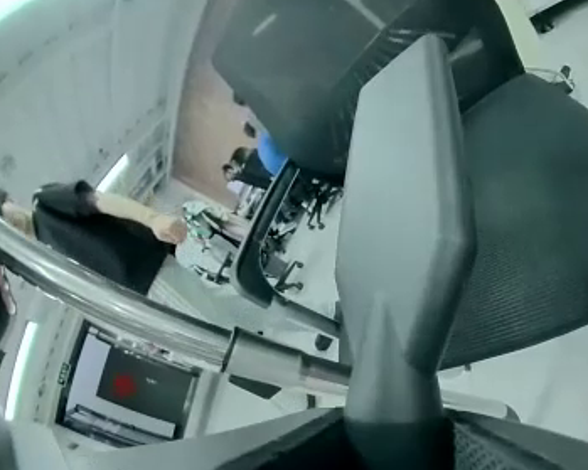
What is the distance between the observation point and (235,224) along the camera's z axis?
2.52 metres

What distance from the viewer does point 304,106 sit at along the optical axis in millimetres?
559

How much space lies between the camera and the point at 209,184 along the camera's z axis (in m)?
5.58

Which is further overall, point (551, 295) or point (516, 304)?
point (516, 304)

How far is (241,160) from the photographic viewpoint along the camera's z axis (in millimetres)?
3127

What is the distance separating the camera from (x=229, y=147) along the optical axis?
176.77 inches

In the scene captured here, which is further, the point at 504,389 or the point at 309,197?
the point at 309,197

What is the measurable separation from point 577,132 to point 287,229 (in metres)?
4.24

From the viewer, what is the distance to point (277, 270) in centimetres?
304.2

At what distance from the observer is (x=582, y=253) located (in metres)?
0.12

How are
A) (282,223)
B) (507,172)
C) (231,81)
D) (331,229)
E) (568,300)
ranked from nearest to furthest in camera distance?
1. (568,300)
2. (507,172)
3. (231,81)
4. (331,229)
5. (282,223)

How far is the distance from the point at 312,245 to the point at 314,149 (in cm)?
236.8

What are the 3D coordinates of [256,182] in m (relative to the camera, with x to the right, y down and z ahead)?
(-0.404, -0.558, 2.934)

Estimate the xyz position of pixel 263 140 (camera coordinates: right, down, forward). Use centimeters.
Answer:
(-33.5, -95.6, 275.4)

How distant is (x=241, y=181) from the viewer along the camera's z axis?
2943mm

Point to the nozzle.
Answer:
(398, 273)

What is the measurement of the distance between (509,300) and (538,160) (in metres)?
0.18

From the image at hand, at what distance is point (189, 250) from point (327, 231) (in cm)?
384.9
